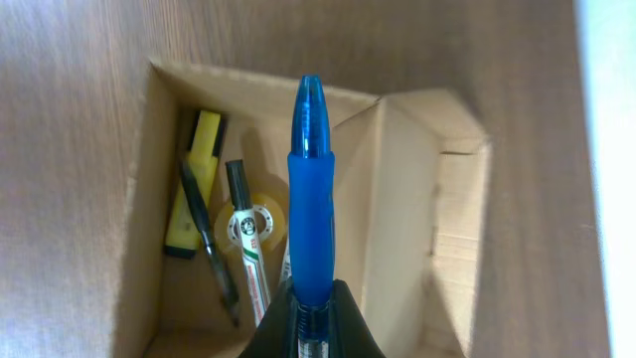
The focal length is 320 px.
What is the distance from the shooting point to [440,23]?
32.2cm

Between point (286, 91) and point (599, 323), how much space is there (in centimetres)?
44.0

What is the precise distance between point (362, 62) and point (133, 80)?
0.647 feet

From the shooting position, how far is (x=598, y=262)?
0.366 meters

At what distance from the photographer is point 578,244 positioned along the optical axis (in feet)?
1.181

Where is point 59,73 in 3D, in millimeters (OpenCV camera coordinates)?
(-196, -80, 244)

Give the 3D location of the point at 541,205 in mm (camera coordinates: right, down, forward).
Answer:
(246, 30, 348)

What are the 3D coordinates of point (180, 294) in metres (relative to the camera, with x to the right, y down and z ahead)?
(-0.109, 0.095, 0.261)

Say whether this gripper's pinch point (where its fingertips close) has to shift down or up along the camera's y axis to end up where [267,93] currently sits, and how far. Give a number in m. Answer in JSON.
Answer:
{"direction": "up", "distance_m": 0.088}

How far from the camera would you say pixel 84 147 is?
24.8 cm

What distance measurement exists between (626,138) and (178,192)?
44.6 cm

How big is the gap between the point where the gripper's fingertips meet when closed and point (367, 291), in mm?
109

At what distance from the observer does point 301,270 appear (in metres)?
0.082

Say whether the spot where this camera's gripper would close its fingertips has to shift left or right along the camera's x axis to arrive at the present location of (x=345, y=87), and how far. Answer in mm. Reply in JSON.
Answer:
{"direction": "right", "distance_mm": 28}

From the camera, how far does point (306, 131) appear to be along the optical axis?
75mm

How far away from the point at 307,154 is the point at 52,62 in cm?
27.3

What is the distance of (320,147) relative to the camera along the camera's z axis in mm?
76

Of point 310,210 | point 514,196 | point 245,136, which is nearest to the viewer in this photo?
point 310,210

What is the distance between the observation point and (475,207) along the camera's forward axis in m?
0.290

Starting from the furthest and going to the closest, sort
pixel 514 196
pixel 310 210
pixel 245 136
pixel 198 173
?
pixel 514 196
pixel 245 136
pixel 198 173
pixel 310 210

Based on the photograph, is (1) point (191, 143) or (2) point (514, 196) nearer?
(1) point (191, 143)

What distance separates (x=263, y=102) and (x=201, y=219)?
101 millimetres

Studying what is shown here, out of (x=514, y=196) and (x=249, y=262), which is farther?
(x=514, y=196)

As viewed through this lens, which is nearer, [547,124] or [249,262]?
[249,262]

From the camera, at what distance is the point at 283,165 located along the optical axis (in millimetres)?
283

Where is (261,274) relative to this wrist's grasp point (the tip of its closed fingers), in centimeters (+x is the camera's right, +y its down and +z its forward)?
(-4.3, 4.4, 16.6)

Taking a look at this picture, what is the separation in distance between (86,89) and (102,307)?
0.561 ft
